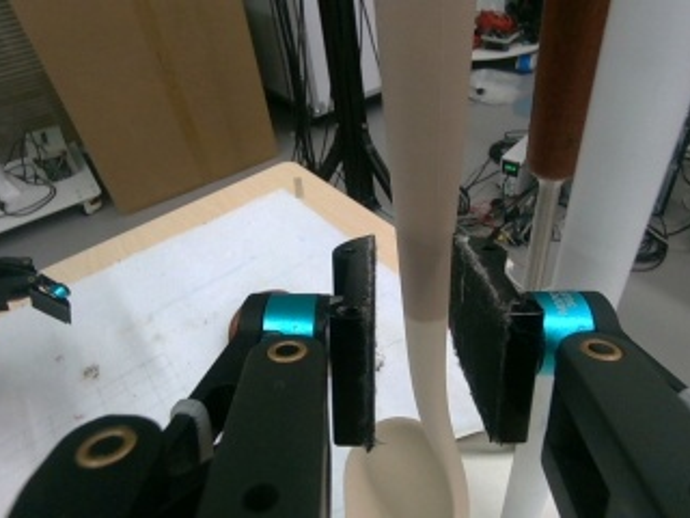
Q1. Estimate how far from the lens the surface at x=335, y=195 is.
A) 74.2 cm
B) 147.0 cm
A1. A

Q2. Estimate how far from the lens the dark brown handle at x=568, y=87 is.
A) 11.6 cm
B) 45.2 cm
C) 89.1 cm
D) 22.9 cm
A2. A

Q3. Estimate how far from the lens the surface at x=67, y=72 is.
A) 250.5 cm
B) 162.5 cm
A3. B

